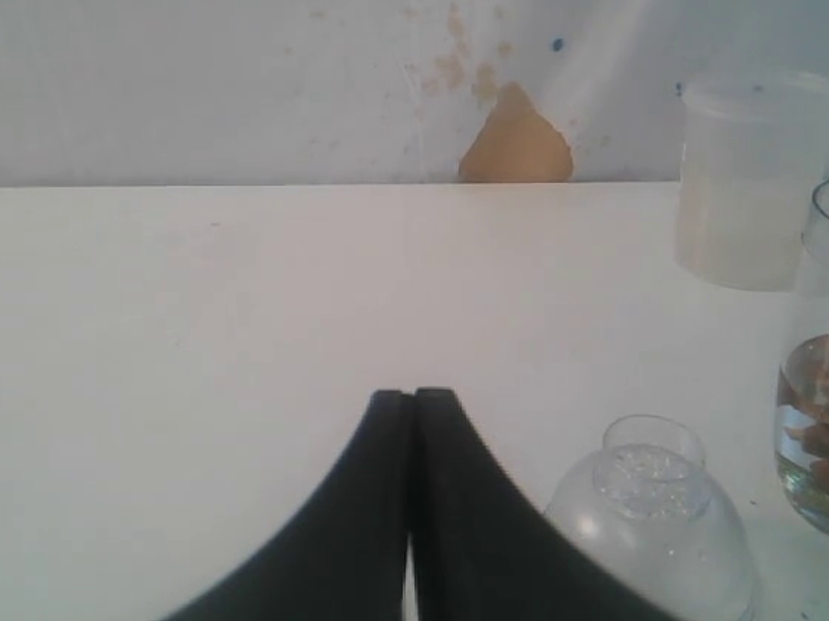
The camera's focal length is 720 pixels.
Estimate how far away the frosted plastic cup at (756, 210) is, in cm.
50.2
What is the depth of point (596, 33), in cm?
63.5
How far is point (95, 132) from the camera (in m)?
0.720
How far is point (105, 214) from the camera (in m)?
0.682
